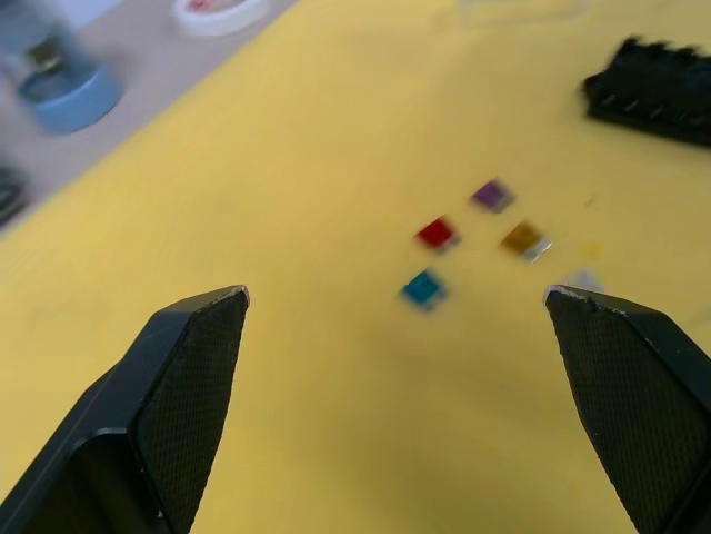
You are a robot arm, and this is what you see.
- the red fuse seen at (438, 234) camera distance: 23.6 centimetres
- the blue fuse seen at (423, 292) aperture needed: 1.8 centimetres
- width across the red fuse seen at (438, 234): 1.7 centimetres
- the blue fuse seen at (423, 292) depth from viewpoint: 21.9 centimetres
